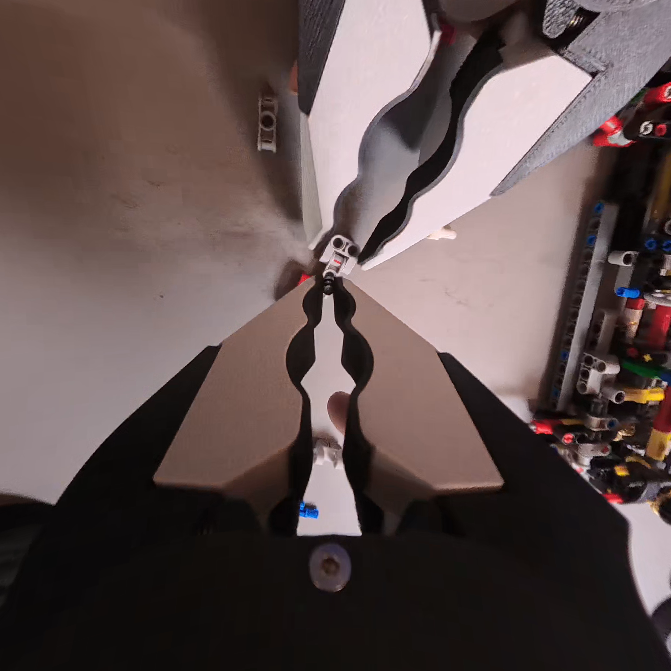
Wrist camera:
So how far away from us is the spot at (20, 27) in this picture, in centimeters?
Its depth is about 13.2 centimeters.
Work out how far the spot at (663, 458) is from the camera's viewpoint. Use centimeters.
Depth: 19.3 centimeters.
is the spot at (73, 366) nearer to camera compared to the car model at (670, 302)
No.
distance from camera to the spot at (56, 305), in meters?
It's about 0.168 meters away.
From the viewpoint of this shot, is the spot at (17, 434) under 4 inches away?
No.
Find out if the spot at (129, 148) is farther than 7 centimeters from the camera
Yes.
